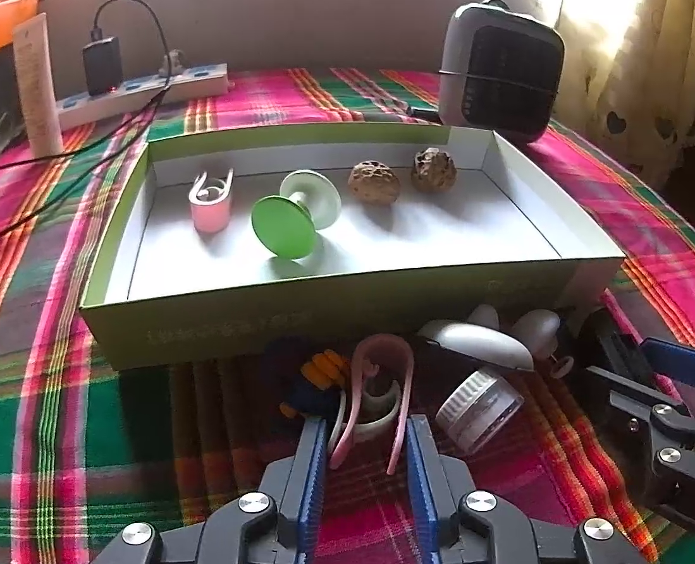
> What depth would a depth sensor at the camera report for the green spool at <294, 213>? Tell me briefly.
Roughly 16.6 cm from the viewpoint.
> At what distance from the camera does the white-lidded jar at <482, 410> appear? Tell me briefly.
Looks like 11.2 cm.
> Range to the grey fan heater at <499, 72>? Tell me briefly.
Approximately 29.4 cm.
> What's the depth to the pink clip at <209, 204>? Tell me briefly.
The camera is 18.8 cm from the pink clip at <209, 204>.
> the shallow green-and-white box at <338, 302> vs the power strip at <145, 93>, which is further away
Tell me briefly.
The power strip is farther.
